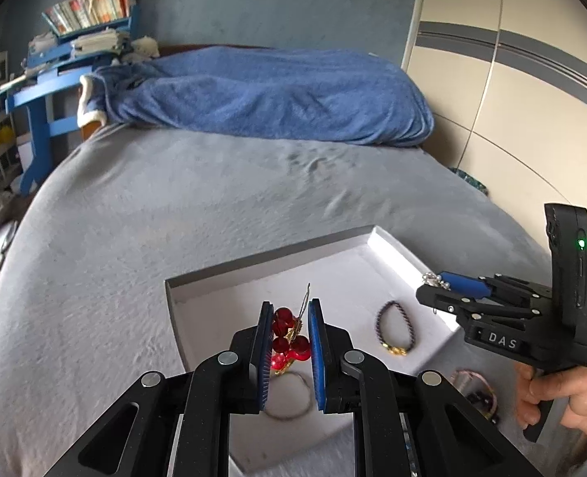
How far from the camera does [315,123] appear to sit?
0.840m

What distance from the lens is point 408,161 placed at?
2.722 feet

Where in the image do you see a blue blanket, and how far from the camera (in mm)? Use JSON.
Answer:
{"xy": [272, 95], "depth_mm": 781}

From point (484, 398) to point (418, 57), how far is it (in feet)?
7.054

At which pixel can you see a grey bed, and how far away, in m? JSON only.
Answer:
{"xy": [169, 206], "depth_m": 0.383}

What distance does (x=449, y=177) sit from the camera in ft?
2.588

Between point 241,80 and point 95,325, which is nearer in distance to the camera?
point 95,325

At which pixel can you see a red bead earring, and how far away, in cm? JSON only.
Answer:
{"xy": [288, 342], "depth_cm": 12.4}

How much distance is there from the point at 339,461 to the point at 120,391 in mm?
198

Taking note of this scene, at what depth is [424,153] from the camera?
960 mm

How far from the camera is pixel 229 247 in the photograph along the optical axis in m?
0.335

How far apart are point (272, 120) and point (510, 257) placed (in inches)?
32.24

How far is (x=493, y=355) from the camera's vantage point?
0.773 ft

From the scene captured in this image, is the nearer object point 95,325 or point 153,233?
point 95,325

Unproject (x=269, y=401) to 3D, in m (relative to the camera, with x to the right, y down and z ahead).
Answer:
(-0.020, 0.136, 0.182)

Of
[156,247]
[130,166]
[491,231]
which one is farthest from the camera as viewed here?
[491,231]

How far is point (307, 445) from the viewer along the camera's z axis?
15.4cm

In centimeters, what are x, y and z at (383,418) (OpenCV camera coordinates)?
(2.2, 4.2, 4.6)

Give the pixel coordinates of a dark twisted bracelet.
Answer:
(393,330)

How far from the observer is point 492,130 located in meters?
1.028

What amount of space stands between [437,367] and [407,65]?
85.27 inches
